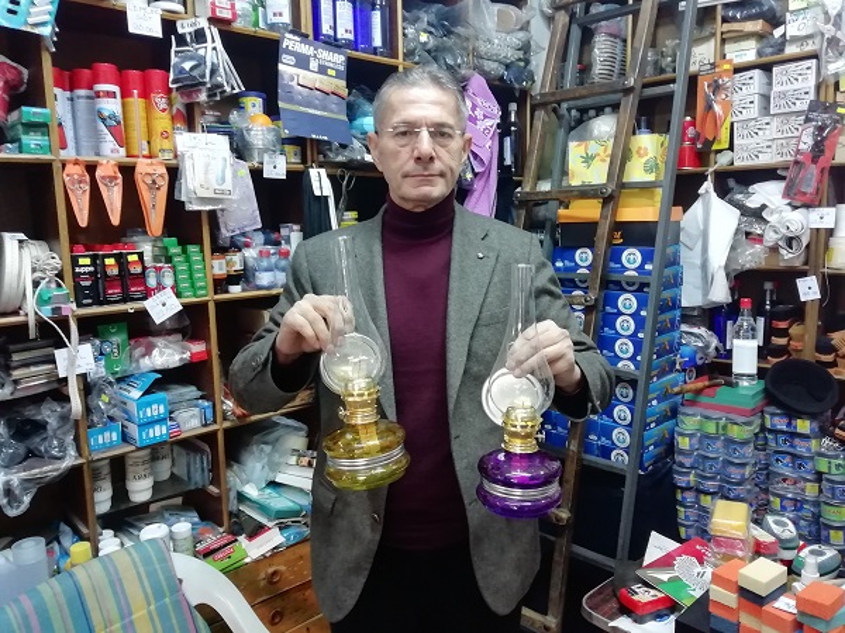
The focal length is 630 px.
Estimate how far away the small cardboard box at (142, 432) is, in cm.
153.0
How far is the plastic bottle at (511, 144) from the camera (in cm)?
251.4
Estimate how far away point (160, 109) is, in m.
1.596
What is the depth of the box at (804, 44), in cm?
220.1
